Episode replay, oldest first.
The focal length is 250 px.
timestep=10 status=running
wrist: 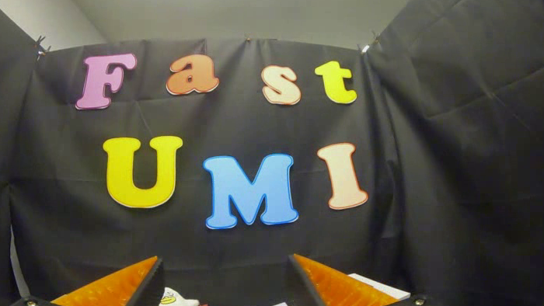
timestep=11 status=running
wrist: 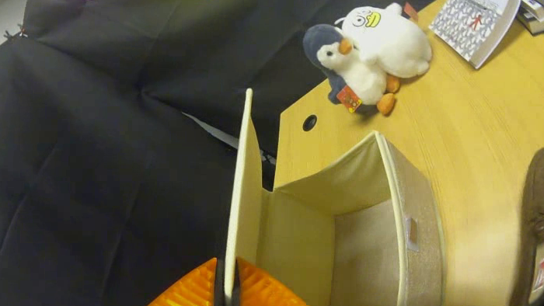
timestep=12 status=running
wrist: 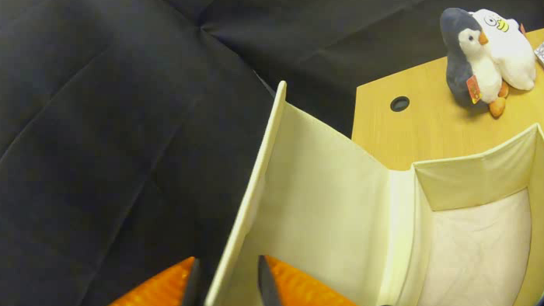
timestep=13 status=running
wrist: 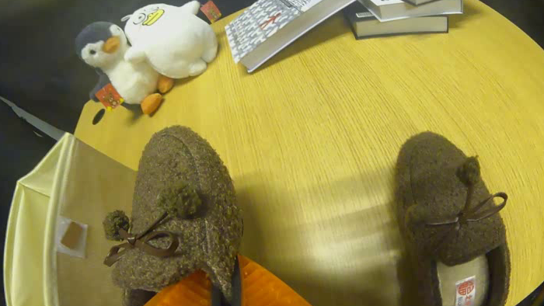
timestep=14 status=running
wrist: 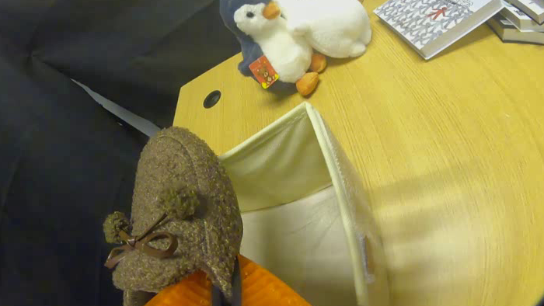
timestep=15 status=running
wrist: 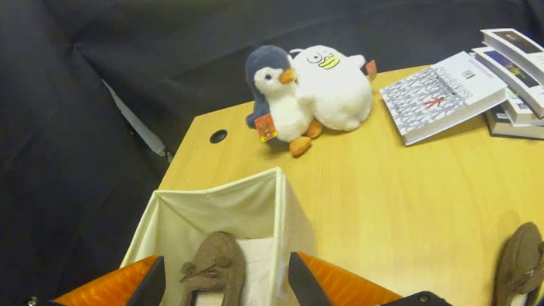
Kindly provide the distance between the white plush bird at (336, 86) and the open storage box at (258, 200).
0.30 m
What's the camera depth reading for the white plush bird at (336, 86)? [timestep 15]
0.46 m
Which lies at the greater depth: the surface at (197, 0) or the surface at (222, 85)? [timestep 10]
the surface at (197, 0)
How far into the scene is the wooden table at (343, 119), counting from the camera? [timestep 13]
0.31 m
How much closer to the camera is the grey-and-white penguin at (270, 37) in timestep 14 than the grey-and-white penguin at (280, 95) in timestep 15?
0.10 m
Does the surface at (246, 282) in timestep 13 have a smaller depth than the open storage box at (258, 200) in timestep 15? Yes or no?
yes
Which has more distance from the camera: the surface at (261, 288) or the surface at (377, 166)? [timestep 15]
the surface at (377, 166)
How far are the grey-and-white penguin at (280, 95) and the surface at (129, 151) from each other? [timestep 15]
0.77 m
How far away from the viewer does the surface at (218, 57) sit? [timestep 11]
0.85 m
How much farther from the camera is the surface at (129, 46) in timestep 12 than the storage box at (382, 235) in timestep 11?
0.25 m
